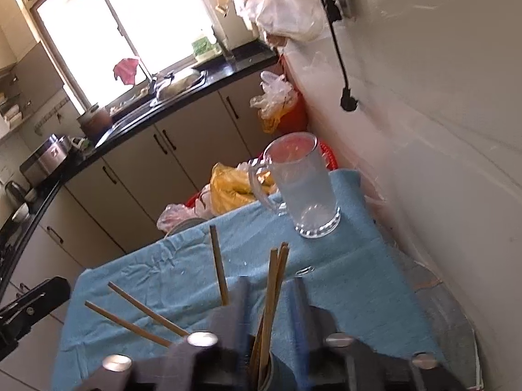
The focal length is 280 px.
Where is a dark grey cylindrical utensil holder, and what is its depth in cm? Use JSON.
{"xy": [277, 390], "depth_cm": 24.2}
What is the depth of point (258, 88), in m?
1.270
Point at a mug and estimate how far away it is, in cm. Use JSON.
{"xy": [313, 202], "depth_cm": 41.1}
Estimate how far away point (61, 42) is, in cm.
131.7
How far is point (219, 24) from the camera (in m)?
1.425
